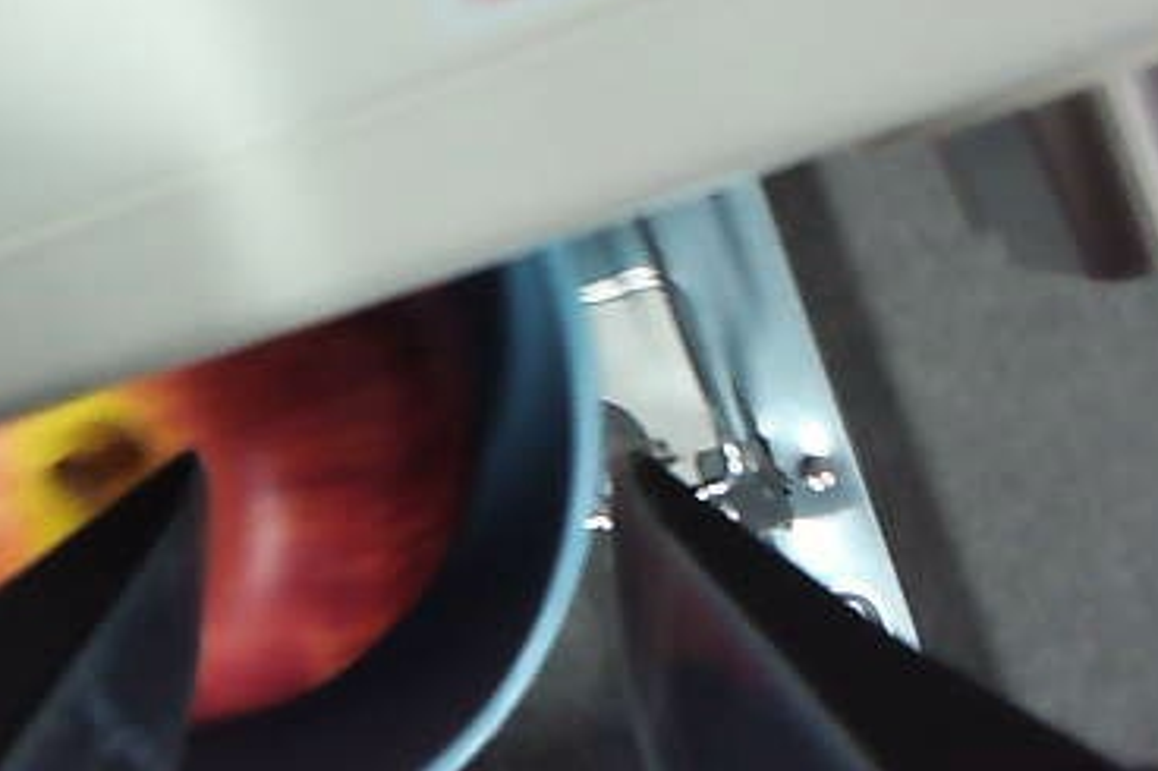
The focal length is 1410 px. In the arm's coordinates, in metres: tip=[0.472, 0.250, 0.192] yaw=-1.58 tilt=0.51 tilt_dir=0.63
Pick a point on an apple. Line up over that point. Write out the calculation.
Apple: pixel (303, 505)
Spot straight below the gripper: (524, 441)
Offset right in the picture ≈ -0.022 m
Offset up in the picture ≈ -0.007 m
Picture right, in the arm's axes = (cos(yaw), sin(yaw)) = (cos(-1.58), sin(-1.58)) = (-0.009, -1.000)
Picture up, in the arm's axes = (-sin(yaw), cos(yaw)) = (1.000, -0.009)
Move = offset right * picture right + offset up * picture up = -0.022 * (-0.009, -1.000) + (-0.007) * (1.000, -0.009) = (-0.007, 0.022) m
Goal = tip + move = (0.472, 0.250) + (-0.007, 0.022) = (0.465, 0.272) m
Length of the move = sqrt((-0.007)^2 + 0.022^2) = 0.023 m
Lined up before moving (within 0.02 m)? 0.023 >= 0.02, so no
